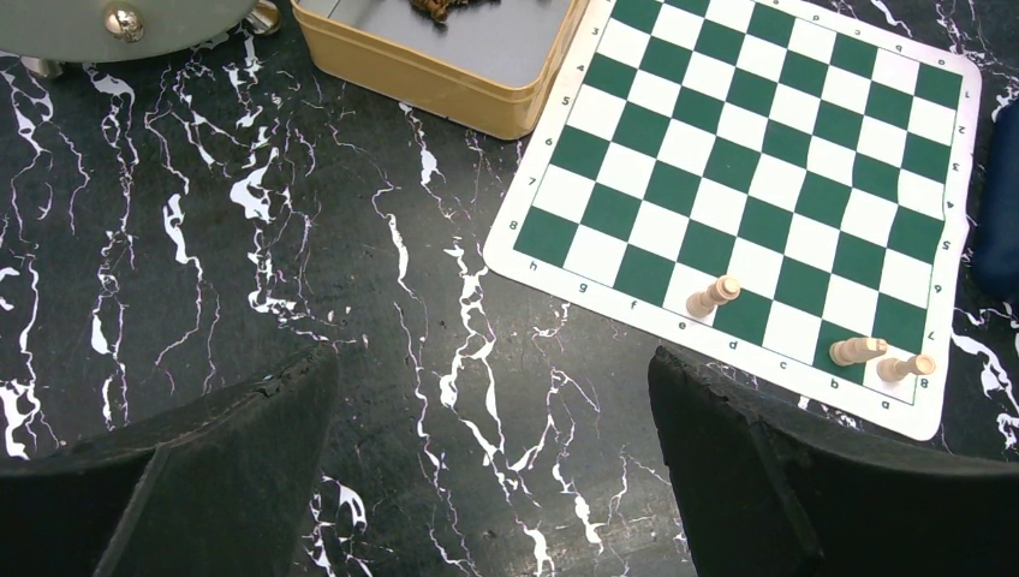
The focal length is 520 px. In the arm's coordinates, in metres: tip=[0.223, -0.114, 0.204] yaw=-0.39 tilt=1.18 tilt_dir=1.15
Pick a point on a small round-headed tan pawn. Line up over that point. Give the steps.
Small round-headed tan pawn: pixel (720, 293)
Where the gripper would land: (470, 409)
Offset right in the image: about 0.153 m
Offset up in the image: about 0.068 m
Image right, in the arm's axes = (cos(yaw), sin(yaw)) = (cos(-0.39), sin(-0.39)) = (0.925, -0.380)
Image up, in the arm's axes = (-sin(yaw), cos(yaw)) = (0.380, 0.925)
Move = offset right * image right + offset up * image up = 0.153 * (0.925, -0.380) + 0.068 * (0.380, 0.925) = (0.167, 0.005) m
Target = tip + move = (0.223, -0.114) + (0.167, 0.005) = (0.390, -0.109) m
Distance to move = sqrt(0.167^2 + 0.005^2) = 0.167 m
Lined up already (within 0.02 m)? 0.167 >= 0.02, so no
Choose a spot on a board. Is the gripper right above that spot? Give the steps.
Board: pixel (748, 153)
Where the gripper would land: (470, 409)
Offset right in the image: about 0.210 m
Offset up in the image: about 0.194 m
Image right, in the arm's axes = (cos(yaw), sin(yaw)) = (cos(-0.39), sin(-0.39)) = (0.925, -0.380)
Image up, in the arm's axes = (-sin(yaw), cos(yaw)) = (0.380, 0.925)
Move = offset right * image right + offset up * image up = 0.210 * (0.925, -0.380) + 0.194 * (0.380, 0.925) = (0.268, 0.100) m
Target = tip + move = (0.223, -0.114) + (0.268, 0.100) = (0.491, -0.014) m
Distance to move = sqrt(0.268^2 + 0.100^2) = 0.286 m
Lined up (within 0.02 m)? 0.286 >= 0.02, so no
